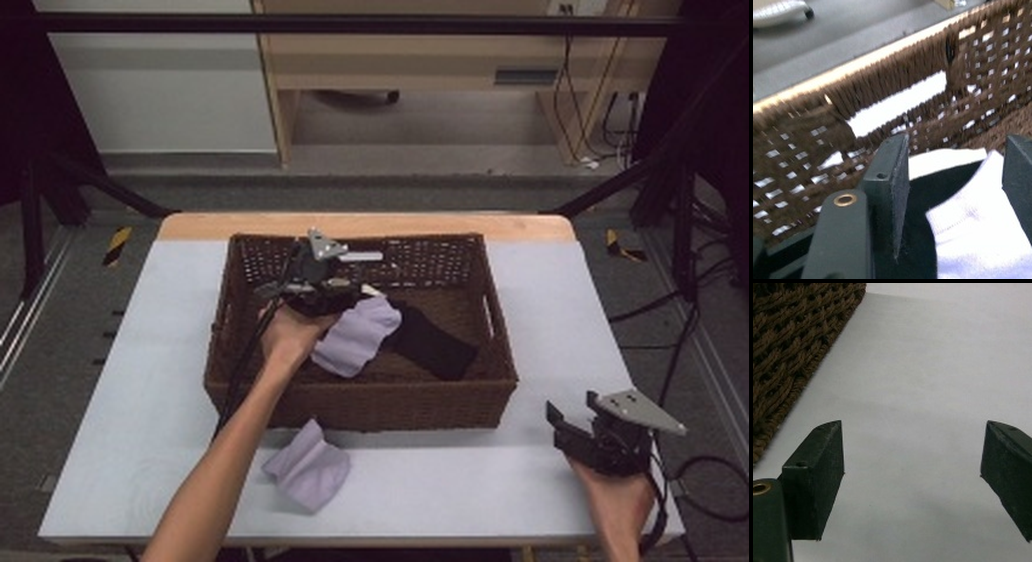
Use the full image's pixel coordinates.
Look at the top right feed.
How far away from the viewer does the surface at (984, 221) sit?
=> approx. 6 in
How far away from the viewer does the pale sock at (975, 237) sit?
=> approx. 6 in
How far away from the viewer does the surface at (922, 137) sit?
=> approx. 8 in
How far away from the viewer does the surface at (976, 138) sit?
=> approx. 9 in
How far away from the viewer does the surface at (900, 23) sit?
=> approx. 60 in
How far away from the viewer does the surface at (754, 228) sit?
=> approx. 8 in
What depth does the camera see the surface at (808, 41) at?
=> approx. 61 in
